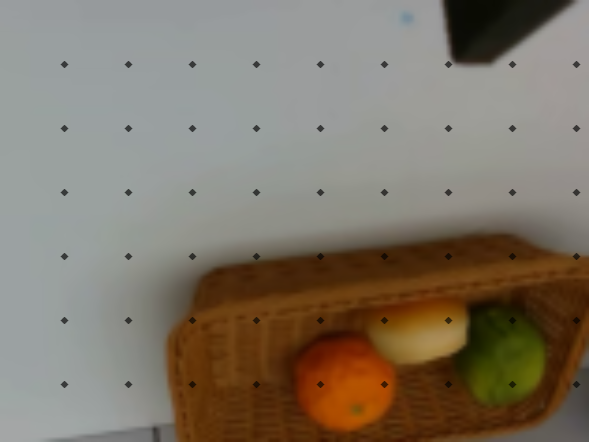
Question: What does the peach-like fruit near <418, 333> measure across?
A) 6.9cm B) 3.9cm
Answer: B

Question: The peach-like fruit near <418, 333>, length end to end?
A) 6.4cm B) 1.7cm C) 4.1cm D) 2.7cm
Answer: A

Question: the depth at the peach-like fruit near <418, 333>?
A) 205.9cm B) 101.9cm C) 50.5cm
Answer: C

